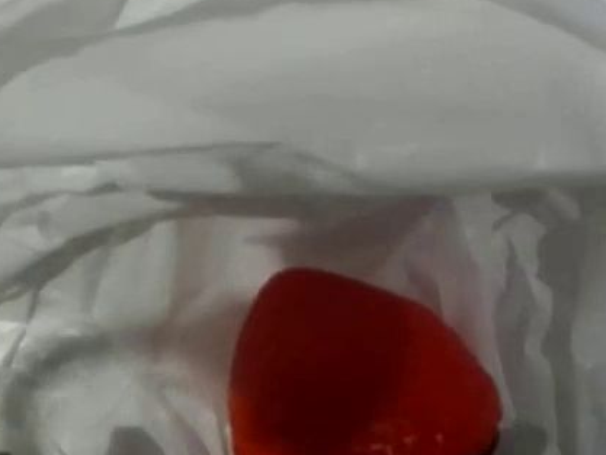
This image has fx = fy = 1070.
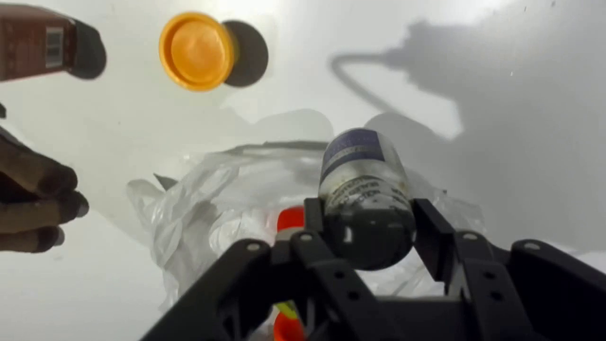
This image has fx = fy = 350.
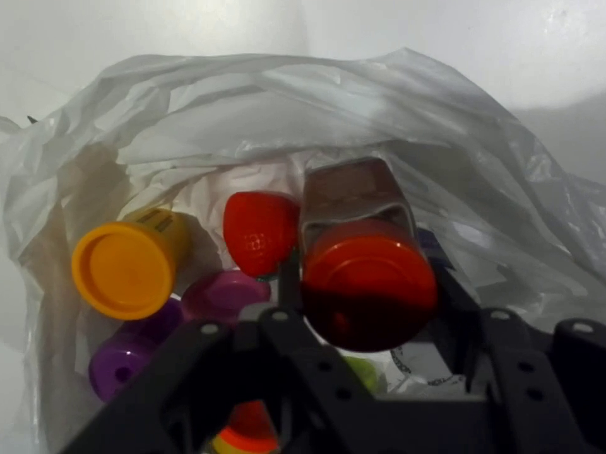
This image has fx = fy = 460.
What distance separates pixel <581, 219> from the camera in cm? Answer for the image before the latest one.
About 31.9 centimeters
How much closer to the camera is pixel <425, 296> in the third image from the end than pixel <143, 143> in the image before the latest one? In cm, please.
12.5 centimeters
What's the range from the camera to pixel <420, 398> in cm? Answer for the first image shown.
About 17.4 centimeters
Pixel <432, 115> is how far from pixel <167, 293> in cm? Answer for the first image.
About 7.1 centimeters
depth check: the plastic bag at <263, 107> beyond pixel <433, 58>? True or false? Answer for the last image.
False
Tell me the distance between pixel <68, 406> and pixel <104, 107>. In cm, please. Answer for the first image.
About 7.3 centimeters
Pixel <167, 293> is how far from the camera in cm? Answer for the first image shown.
About 20.1 centimeters
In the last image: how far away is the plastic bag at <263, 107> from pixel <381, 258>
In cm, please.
About 9.0 centimeters
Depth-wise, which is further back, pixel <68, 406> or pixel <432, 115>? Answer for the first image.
Pixel <68, 406>
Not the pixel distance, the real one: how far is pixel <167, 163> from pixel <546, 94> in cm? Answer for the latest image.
About 19.0 centimeters
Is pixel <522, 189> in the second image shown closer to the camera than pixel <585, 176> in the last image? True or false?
False
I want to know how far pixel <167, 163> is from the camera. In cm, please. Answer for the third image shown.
About 22.5 centimeters
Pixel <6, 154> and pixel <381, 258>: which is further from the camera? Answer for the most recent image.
Pixel <6, 154>
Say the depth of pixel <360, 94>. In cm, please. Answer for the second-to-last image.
About 29.2 centimeters
